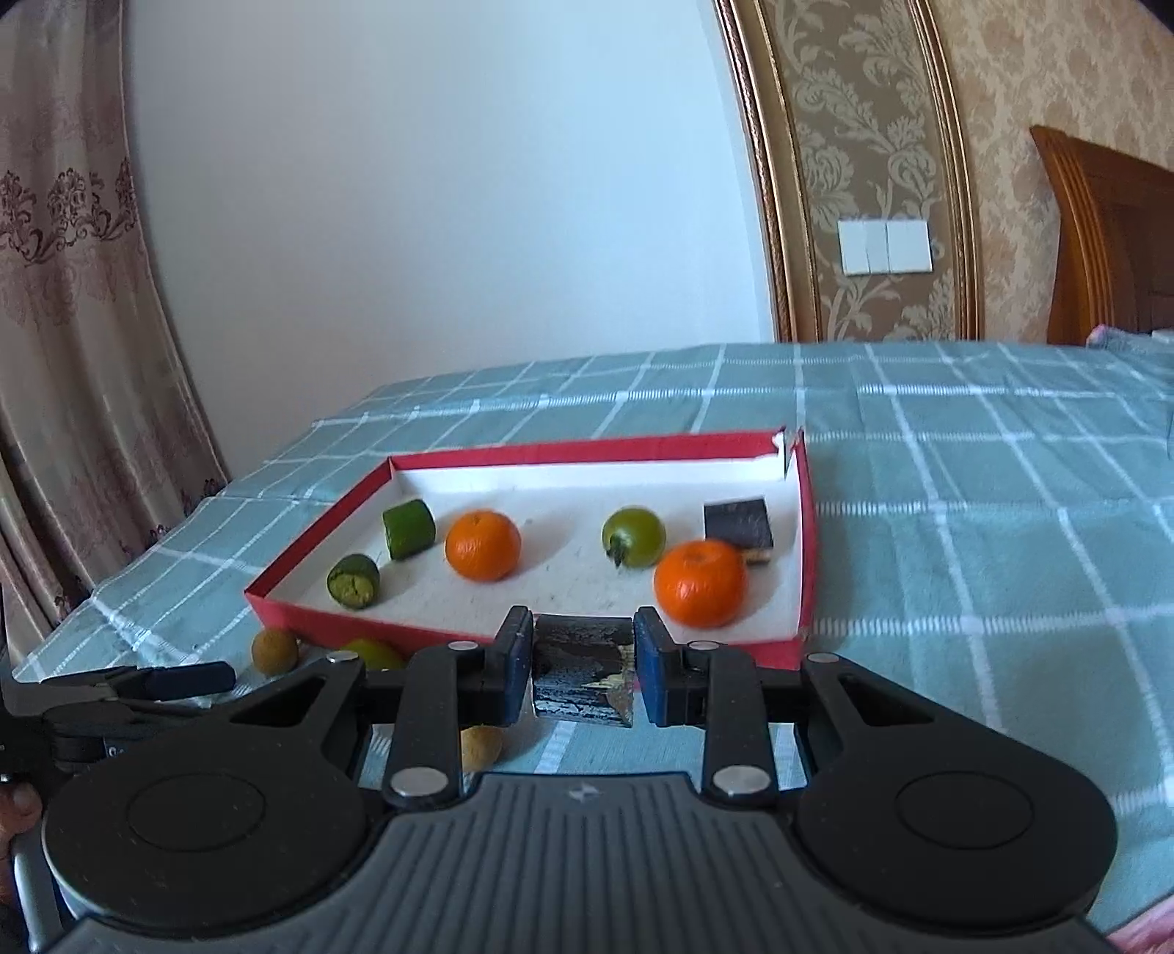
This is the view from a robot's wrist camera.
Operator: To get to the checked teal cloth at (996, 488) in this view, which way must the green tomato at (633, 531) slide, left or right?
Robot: right
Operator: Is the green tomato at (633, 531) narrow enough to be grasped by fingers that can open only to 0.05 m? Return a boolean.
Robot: true
